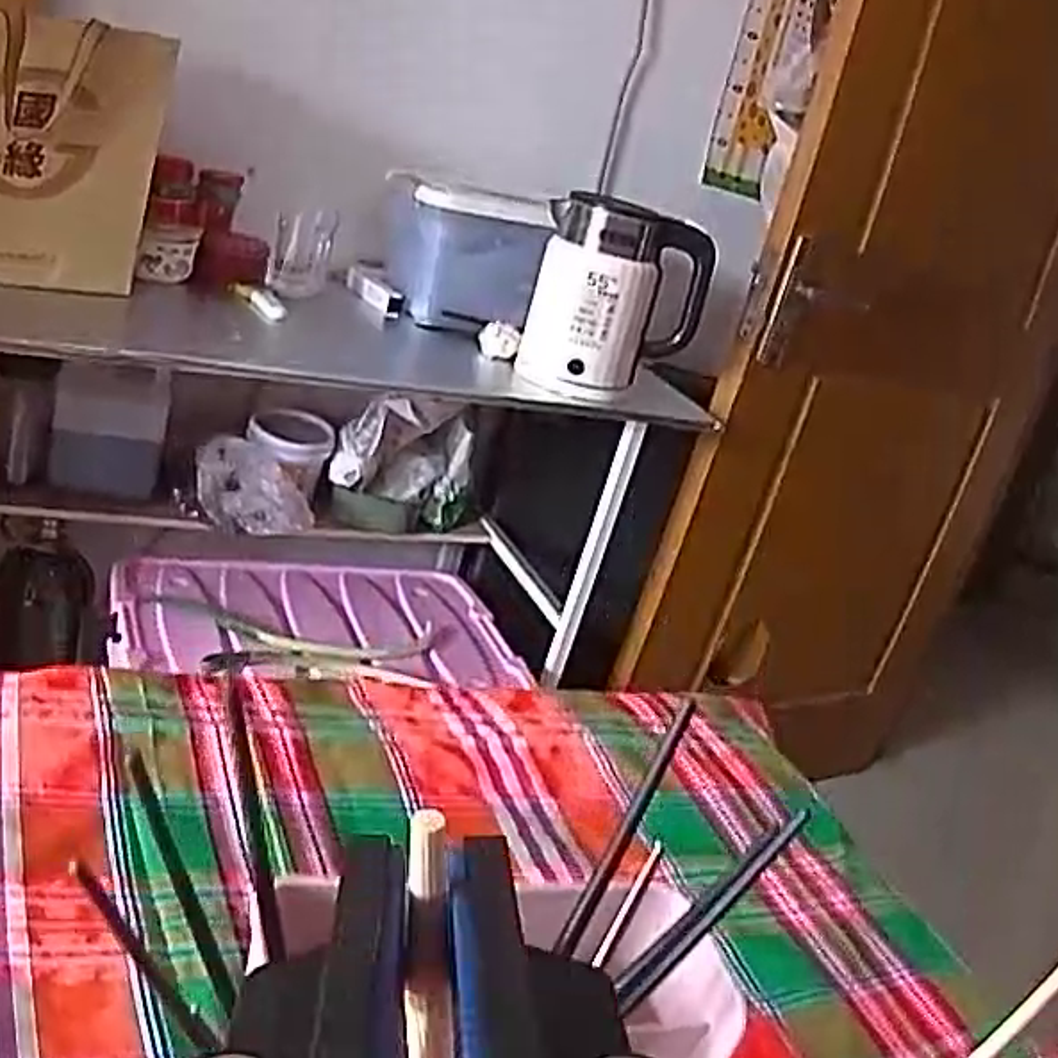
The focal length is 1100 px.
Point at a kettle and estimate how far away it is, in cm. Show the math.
Pixel: (600, 281)
Opposite edges: (597, 390), (640, 207)
Span in pixels = √((640 − 597)² + (390 − 207)²) = 188 px
Physical span ≈ 22.9 cm
Depth = focal length × physical span ÷ span in pixels = 1100 × 22.9 ÷ 188 = 134.0 cm
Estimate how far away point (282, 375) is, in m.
1.153
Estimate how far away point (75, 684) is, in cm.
59.6
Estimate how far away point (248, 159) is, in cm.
146.9
